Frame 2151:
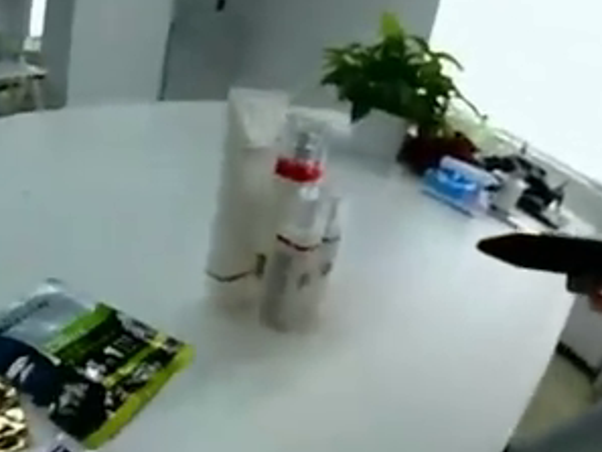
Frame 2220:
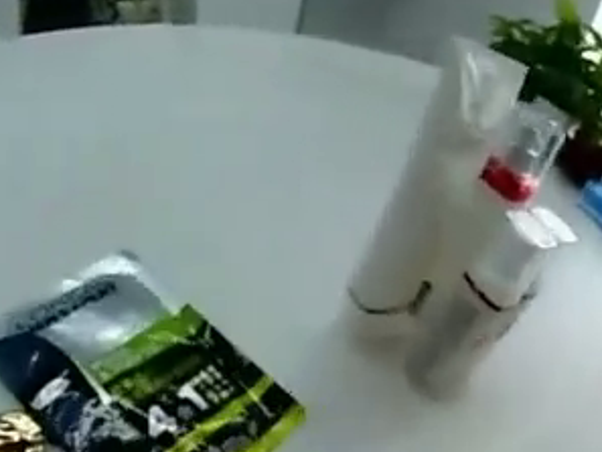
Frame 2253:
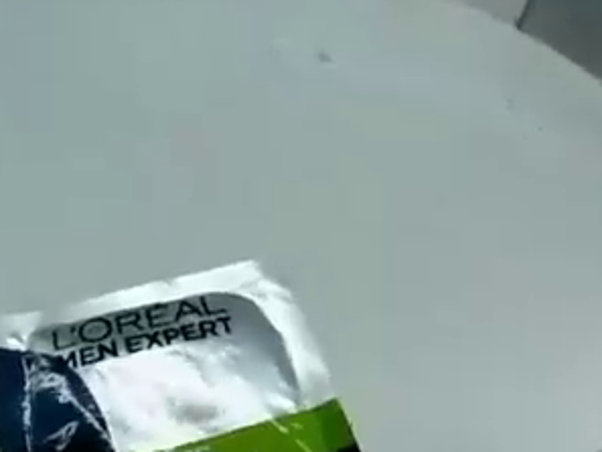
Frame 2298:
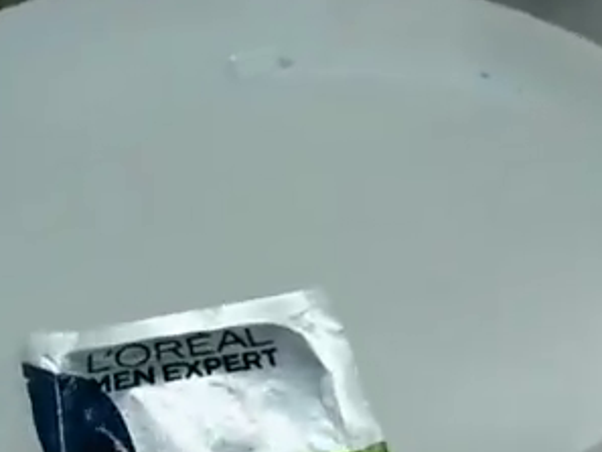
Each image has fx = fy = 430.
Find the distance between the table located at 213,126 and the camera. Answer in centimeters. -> 25.5
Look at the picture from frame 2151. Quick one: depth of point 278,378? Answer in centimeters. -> 30.6
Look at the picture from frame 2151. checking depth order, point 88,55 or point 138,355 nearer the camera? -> point 138,355
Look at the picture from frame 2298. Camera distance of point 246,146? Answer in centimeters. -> 24.0
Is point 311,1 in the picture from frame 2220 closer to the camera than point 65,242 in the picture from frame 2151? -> No.
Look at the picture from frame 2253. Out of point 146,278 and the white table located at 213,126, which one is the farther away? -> white table located at 213,126
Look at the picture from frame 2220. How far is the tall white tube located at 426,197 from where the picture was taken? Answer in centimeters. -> 19.7
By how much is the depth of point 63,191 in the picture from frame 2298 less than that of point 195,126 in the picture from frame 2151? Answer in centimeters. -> 77.9
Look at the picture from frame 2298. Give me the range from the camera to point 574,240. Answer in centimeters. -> 22.4
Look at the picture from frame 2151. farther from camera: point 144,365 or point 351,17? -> point 351,17
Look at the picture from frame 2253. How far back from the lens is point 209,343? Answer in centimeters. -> 14.6
